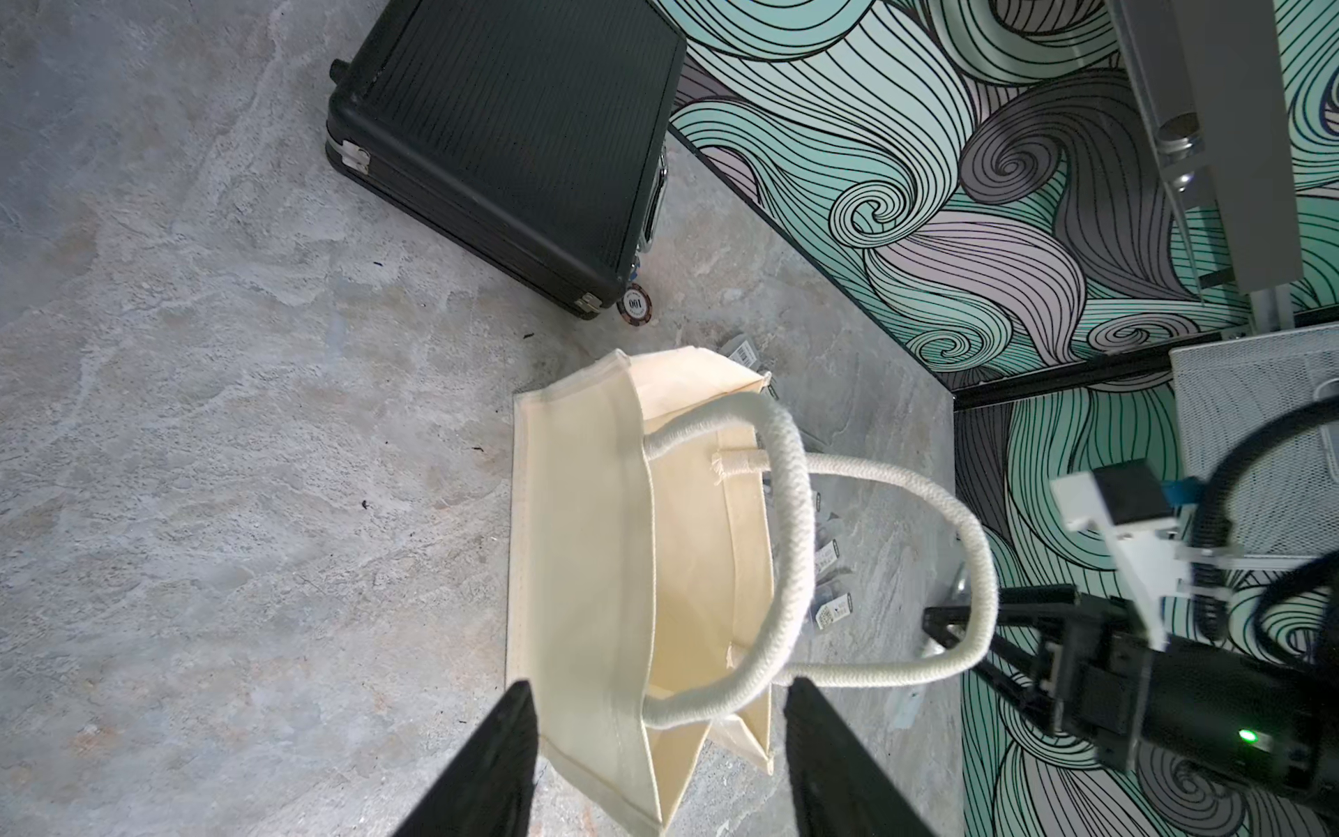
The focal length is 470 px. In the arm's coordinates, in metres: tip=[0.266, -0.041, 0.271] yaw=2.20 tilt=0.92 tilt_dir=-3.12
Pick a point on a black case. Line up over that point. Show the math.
Black case: at (499, 117)
Going straight down, the gripper lands at: (416, 598)
Error right in the picture ~ 0.010 m
Error up in the picture ~ 0.312 m
Picture right, in the arm's axes = (cos(yaw), sin(yaw)) = (cos(2.20), sin(2.20)) = (-0.589, 0.808)
Picture up, in the arm's axes = (-sin(yaw), cos(yaw)) = (-0.808, -0.589)
Move = error right * picture right + error up * picture up = 0.010 * (-0.589, 0.808) + 0.312 * (-0.808, -0.589) = (-0.258, -0.176) m
New position = tip + move = (0.266, -0.041) + (-0.258, -0.176) = (0.008, -0.217) m
Length of the move = sqrt((-0.258)**2 + (-0.176)**2) = 0.312 m
Lined up before the move (within 0.02 m)? 0.312 >= 0.02, so no
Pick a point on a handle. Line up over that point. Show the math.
Handle: at (764, 411)
Going straight down, the gripper lands at: (416, 598)
Error right in the picture ~ 0.063 m
Error up in the picture ~ 0.071 m
Picture right, in the arm's axes = (cos(yaw), sin(yaw)) = (cos(2.20), sin(2.20)) = (-0.589, 0.808)
Picture up, in the arm's axes = (-sin(yaw), cos(yaw)) = (-0.808, -0.589)
Move = error right * picture right + error up * picture up = 0.063 * (-0.589, 0.808) + 0.071 * (-0.808, -0.589) = (-0.094, 0.009) m
New position = tip + move = (0.266, -0.041) + (-0.094, 0.009) = (0.172, -0.032) m
Length of the move = sqrt((-0.094)**2 + 0.009**2) = 0.094 m
Lined up before the move (within 0.02 m)? 0.094 >= 0.02, so no
